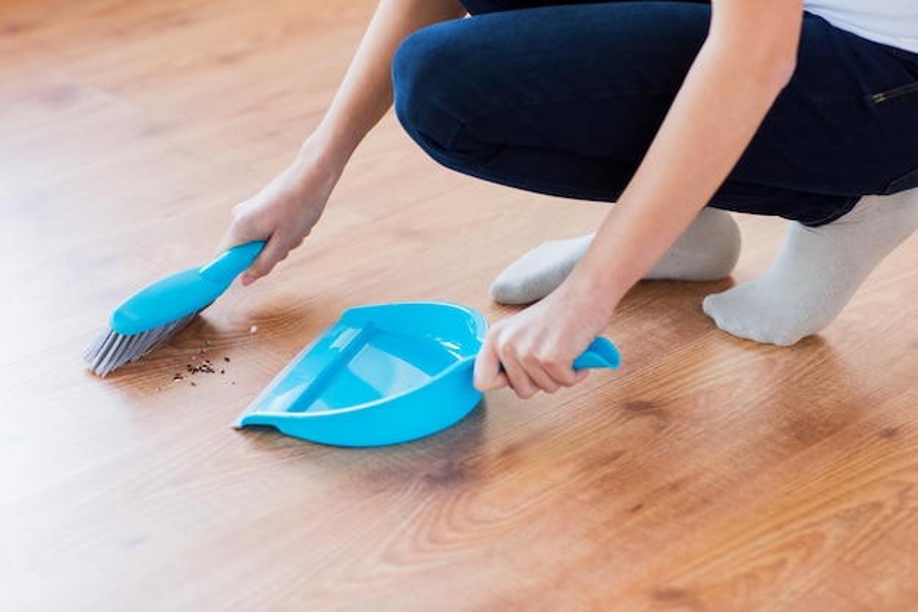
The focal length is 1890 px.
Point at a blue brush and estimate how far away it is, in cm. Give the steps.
Pixel: (166, 308)
Edges: (88, 363), (263, 242)
Size in pixels = sqrt((263 - 88)^2 + (363 - 242)^2) = 213 px
Real size: about 17.8 cm
Depth = focal length * real size / size in pixels = 1890 * 17.8 / 213 = 157.9 cm
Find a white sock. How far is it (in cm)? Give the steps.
Pixel: (676, 264)
Edges: (491, 285), (741, 241)
Size in pixels = sqrt((741 - 491)^2 + (285 - 241)^2) = 254 px
Real size: about 22.2 cm
Depth = focal length * real size / size in pixels = 1890 * 22.2 / 254 = 165.2 cm
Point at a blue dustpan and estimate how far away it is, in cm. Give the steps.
Pixel: (386, 376)
Edges: (236, 420), (603, 338)
Size in pixels = sqrt((603 - 236)^2 + (420 - 338)^2) = 376 px
Real size: about 30.1 cm
Depth = focal length * real size / size in pixels = 1890 * 30.1 / 376 = 151.3 cm
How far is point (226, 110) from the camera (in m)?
2.13
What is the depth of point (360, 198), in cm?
187.0
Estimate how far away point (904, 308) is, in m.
1.62
